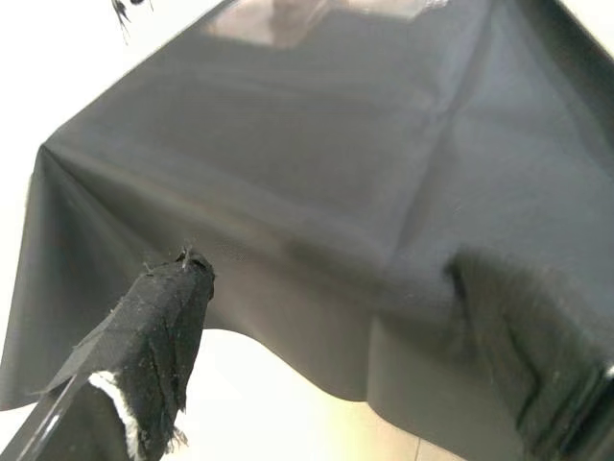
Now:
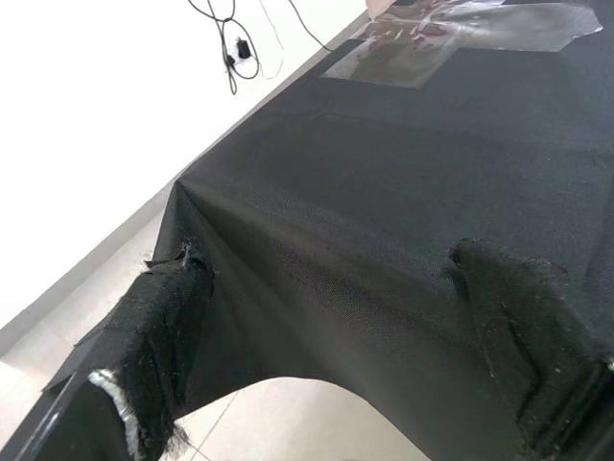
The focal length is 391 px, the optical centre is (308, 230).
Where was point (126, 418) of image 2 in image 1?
on the gripper
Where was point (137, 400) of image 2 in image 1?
on the gripper
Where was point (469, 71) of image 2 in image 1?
[338, 33]
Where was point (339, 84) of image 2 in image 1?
[218, 43]
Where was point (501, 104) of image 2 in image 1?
[361, 64]
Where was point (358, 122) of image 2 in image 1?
[235, 81]
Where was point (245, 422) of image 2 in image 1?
hidden
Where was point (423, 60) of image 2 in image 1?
[299, 20]
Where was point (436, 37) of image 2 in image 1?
out of view
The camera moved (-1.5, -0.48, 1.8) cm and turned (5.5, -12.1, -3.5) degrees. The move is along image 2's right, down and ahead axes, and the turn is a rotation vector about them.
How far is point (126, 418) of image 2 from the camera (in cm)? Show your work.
Same point in image 1: it moves with the camera, so can't triangulate
Depth ~ 6.1 cm
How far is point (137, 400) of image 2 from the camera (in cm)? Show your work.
Same point in image 1: it moves with the camera, so can't triangulate
Depth ~ 6.2 cm
